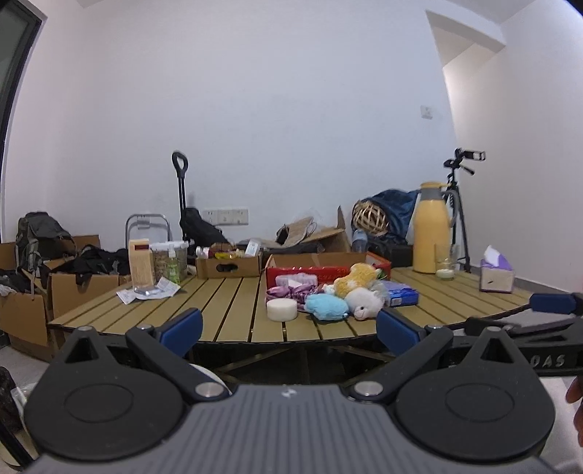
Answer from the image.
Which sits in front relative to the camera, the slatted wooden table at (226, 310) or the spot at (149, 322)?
The spot at (149, 322) sits closer.
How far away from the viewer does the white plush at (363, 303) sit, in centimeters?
49.5 cm or so.
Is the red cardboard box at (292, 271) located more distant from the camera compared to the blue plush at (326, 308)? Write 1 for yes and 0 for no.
1
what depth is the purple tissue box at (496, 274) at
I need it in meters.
Close to 0.550 m.
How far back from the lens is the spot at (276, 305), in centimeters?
51.4 cm.
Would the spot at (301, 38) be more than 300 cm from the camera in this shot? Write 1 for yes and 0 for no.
0
